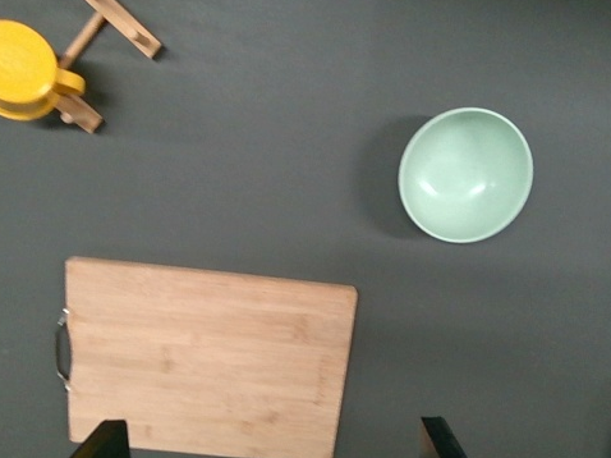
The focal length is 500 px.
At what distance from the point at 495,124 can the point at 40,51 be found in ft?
1.407

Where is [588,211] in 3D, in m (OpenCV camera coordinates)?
(0.326, -0.020, 0.569)

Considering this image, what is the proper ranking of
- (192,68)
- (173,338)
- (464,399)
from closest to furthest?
(192,68) < (173,338) < (464,399)

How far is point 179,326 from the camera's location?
57.2 centimetres

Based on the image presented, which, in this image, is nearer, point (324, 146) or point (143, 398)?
point (324, 146)

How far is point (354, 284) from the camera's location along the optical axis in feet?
1.906

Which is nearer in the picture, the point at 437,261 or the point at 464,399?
the point at 437,261

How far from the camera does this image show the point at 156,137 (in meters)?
0.543

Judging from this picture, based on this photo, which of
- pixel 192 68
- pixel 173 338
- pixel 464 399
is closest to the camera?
pixel 192 68

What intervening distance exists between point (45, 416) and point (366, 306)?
427 mm

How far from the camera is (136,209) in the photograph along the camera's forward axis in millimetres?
558

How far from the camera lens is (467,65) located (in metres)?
0.535

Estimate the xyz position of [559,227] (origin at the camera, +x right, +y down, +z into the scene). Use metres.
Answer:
(0.294, -0.002, 0.572)

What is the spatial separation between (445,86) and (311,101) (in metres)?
0.144

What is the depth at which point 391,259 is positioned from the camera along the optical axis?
0.576 meters

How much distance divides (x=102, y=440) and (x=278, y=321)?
445mm

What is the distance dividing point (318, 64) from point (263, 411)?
407 millimetres

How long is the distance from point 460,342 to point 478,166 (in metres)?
0.214

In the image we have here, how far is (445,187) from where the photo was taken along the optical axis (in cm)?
54.7

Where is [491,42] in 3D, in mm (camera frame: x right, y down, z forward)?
(195, -195, 531)

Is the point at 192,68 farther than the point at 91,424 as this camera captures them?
No

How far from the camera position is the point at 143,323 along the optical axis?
22.47 inches

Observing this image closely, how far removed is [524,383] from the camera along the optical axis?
61.2 centimetres
